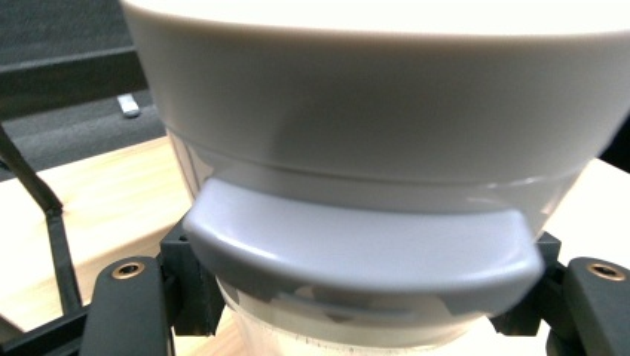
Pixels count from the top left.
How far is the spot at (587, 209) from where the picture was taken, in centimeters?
That's 35.7cm.

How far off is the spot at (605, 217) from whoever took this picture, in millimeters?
351mm.

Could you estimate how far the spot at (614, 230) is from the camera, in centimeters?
33.7cm from the camera.

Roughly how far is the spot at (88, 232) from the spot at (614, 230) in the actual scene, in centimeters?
Somewhere around 53.0cm.

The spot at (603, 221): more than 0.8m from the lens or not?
No.

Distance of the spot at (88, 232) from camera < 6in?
No.

